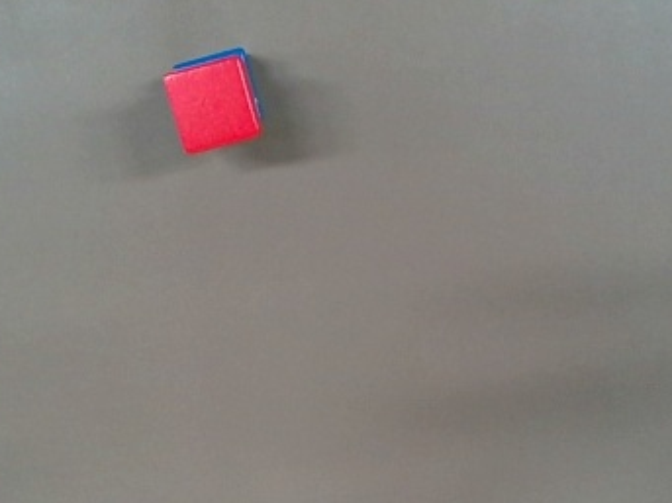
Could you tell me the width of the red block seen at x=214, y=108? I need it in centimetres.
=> ~5.7 centimetres.
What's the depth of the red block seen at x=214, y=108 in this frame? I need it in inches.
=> ~19.2 inches.
